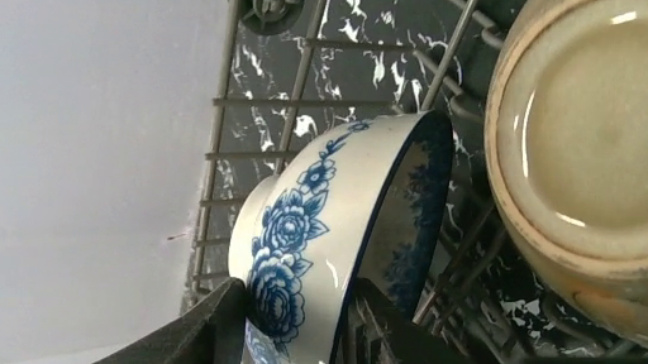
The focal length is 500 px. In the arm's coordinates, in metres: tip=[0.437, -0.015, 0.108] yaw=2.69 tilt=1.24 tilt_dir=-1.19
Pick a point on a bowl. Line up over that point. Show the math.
Bowl: pixel (353, 207)
Where the gripper would land: (519, 254)
Gap right in the image ≈ 0.025 m (measured parallel to the ground, though from here the point appears left of the landing spot)
Gap up in the image ≈ 0.027 m
Image right, in the arm's axes = (cos(yaw), sin(yaw)) = (cos(2.69), sin(2.69)) = (-0.900, 0.436)
Image up, in the arm's axes = (-sin(yaw), cos(yaw)) = (-0.436, -0.900)
Move = gap right × image right + gap up × image up = 0.025 × (-0.900, 0.436) + 0.027 × (-0.436, -0.900) = (-0.034, -0.013) m
Target = tip + move = (0.437, -0.015) + (-0.034, -0.013) = (0.403, -0.028) m
Distance to move = √((-0.034)² + (-0.013)²) = 0.036 m
Lined up before moving (within 0.02 m)? 0.036 ≥ 0.02, so no
